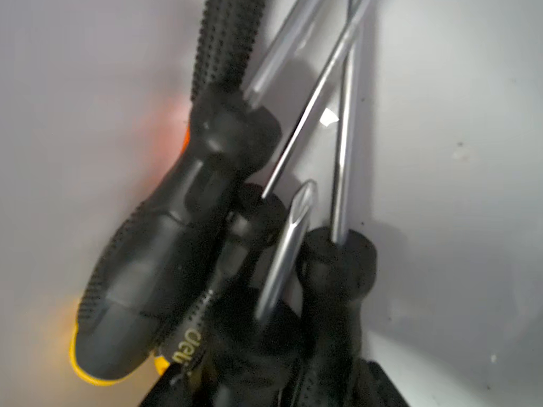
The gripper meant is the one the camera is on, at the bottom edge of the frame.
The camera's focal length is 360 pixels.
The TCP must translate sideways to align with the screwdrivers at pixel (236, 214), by 1 centimetre to the left.
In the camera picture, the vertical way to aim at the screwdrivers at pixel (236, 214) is up.
